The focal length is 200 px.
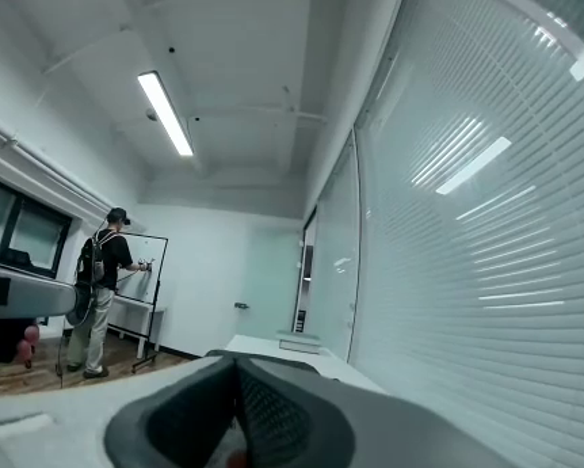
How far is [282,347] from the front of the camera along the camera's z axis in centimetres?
101.7

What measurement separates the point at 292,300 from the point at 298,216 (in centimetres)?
139.7

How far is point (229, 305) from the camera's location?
2867 mm

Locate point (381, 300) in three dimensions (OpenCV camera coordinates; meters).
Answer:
(0.388, 0.270, 0.848)

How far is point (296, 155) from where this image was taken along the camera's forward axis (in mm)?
3470

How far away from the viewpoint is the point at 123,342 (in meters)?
2.261

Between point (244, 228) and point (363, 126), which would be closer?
point (363, 126)

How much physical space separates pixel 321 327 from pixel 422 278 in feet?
3.443

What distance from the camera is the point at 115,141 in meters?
2.489

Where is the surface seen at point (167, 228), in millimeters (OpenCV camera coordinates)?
(-2171, -138, 3174)

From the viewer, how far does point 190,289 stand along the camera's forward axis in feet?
9.393

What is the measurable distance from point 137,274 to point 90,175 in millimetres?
1728

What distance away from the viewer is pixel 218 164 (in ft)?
12.092

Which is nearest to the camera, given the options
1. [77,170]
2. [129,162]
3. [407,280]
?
[407,280]

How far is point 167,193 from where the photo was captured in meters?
3.420

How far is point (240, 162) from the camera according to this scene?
366.0 centimetres

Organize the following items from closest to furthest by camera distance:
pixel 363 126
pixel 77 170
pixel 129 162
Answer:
pixel 363 126, pixel 77 170, pixel 129 162

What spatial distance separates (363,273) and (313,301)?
97.3 cm

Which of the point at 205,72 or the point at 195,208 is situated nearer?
the point at 205,72

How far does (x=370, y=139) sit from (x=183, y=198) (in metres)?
3.298

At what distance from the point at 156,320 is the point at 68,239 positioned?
1.949 m

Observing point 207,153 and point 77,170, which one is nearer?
point 77,170

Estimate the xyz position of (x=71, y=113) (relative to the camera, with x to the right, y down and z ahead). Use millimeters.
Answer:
(-2747, -1774, 1542)
